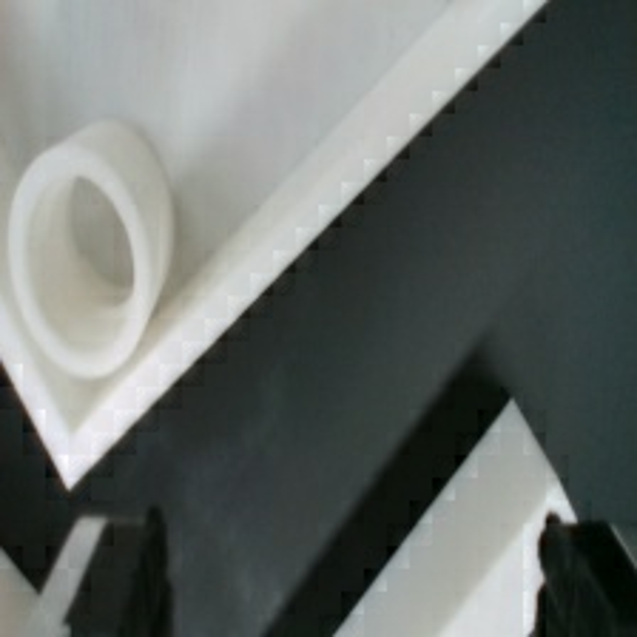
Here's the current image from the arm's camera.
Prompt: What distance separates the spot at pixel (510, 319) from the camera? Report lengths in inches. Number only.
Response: 5.8

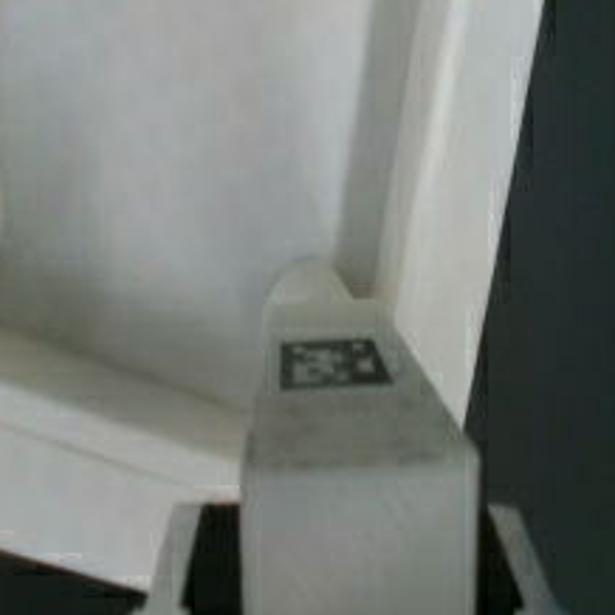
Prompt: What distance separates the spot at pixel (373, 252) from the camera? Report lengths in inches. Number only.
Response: 5.9

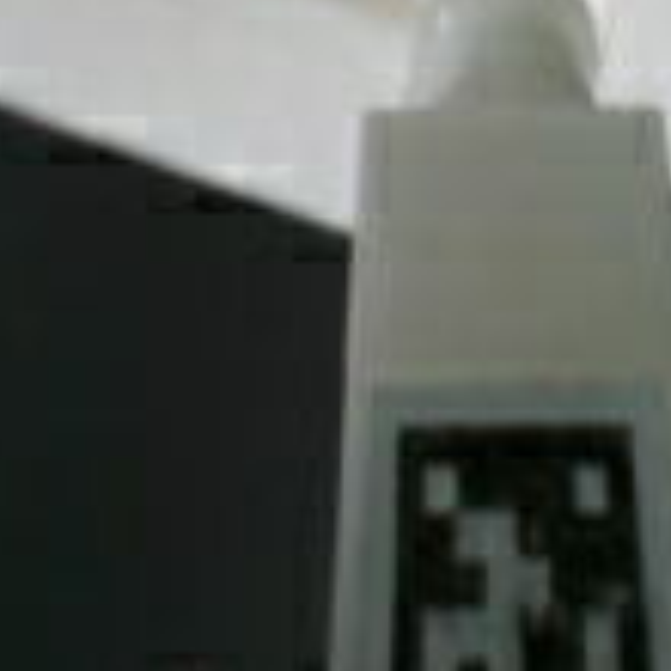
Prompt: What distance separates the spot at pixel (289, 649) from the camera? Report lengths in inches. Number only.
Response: 10.5

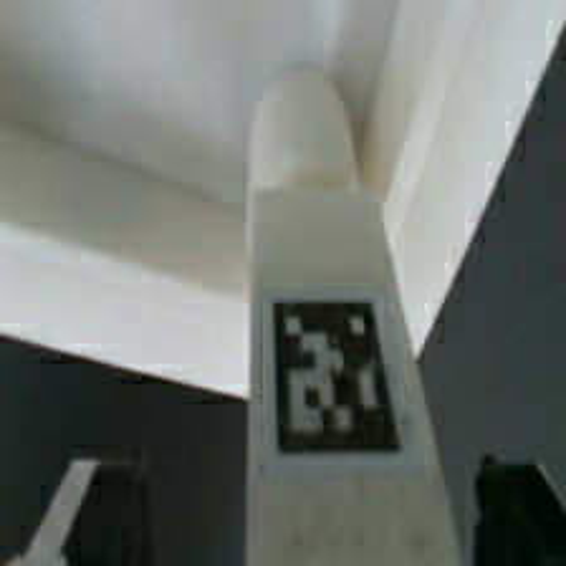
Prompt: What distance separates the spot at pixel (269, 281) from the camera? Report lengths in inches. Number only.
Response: 3.2

